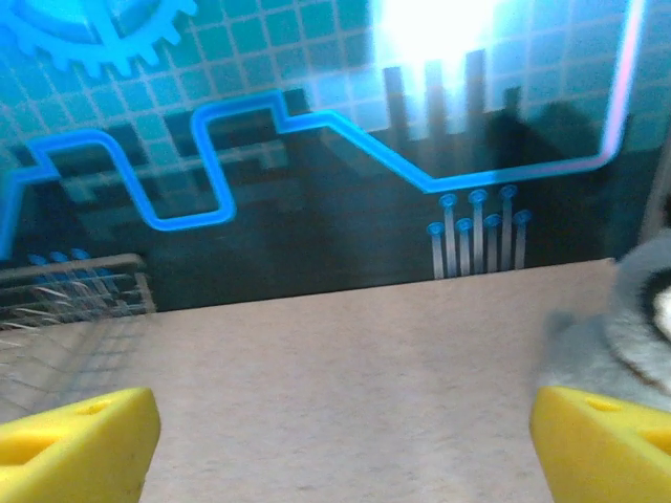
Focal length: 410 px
Point (x=69, y=73) sits 18.1 in from the camera.
The distance between the lens and point (x=359, y=86) is 17.7 in.
Of the blurred grey plush toy at (x=634, y=326) and point (x=354, y=25), the one in front from the camera's view is the blurred grey plush toy at (x=634, y=326).
